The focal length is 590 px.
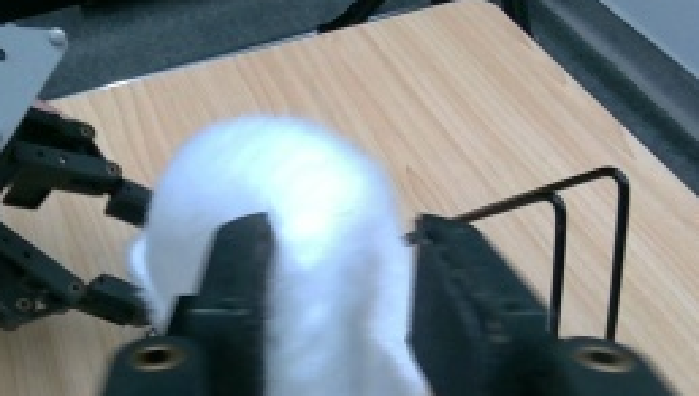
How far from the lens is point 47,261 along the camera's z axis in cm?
22.8

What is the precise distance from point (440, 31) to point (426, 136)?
13.1 cm

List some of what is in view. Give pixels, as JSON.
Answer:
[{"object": "fluffy cloth", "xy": [302, 210]}]

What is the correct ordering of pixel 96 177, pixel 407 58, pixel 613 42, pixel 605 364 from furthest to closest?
pixel 613 42 → pixel 407 58 → pixel 96 177 → pixel 605 364

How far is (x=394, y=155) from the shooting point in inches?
17.04

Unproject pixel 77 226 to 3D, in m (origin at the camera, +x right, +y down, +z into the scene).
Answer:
(-0.175, 0.018, 0.362)

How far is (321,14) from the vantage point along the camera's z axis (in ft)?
5.01

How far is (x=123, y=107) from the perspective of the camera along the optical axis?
43.1 cm

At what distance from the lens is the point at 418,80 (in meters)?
0.49

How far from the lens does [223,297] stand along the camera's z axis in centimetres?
7.6

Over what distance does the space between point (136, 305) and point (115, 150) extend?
19.2cm

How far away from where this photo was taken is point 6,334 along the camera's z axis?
0.31 meters

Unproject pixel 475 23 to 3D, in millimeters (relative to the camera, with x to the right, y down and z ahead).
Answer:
(110, -155, 544)

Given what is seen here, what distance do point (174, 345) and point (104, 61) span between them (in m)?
1.43

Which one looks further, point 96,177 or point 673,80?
point 673,80

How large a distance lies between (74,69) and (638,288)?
4.201 ft

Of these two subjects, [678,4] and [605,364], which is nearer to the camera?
[605,364]

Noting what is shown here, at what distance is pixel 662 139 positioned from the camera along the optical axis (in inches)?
54.19
